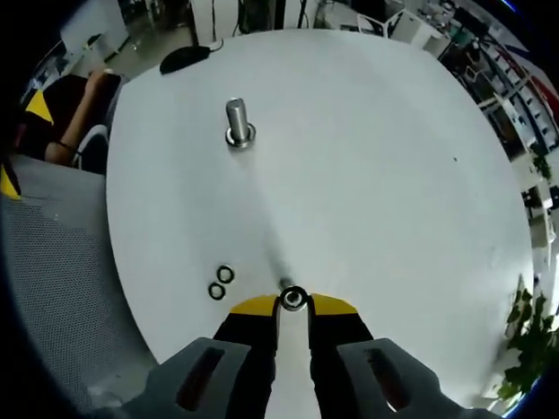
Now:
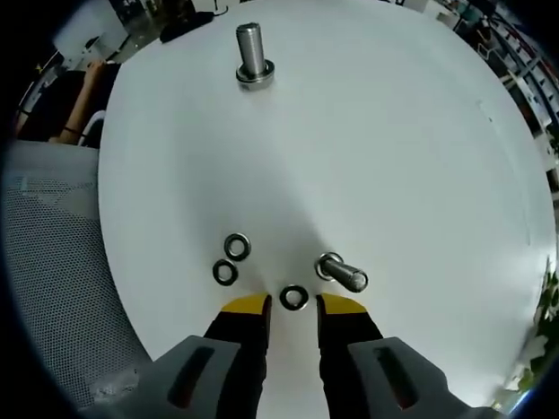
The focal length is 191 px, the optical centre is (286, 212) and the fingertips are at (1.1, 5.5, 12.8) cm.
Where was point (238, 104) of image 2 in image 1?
[224, 161]
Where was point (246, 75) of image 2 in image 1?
[233, 139]
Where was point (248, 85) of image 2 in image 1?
[235, 147]
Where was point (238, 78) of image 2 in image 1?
[226, 140]
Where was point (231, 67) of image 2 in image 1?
[221, 122]
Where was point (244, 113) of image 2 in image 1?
[230, 169]
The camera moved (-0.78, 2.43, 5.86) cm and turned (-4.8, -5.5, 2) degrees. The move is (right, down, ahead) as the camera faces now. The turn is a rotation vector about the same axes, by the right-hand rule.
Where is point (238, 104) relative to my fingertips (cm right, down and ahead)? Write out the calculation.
Same point in image 1: (224, 161)
Lens distortion: too large to triangulate
Depth: about 14.4 cm
Right of the camera: about -4.3 cm
Down from the camera: about -9.5 cm
Offset = (right, down, depth) - fingertips = (-4.3, -9.5, 14.4) - (1.1, 5.5, 12.8) = (-5.4, -15.0, 1.6) cm
Between the fingers? no
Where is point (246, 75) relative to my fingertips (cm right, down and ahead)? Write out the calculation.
Same point in image 1: (233, 139)
Lens distortion: too large to triangulate
Depth: about 13.3 cm
Right of the camera: about -3.6 cm
Down from the camera: about -12.0 cm
Offset = (right, down, depth) - fingertips = (-3.6, -12.0, 13.3) - (1.1, 5.5, 12.8) = (-4.7, -17.5, 0.5) cm
Between the fingers? no
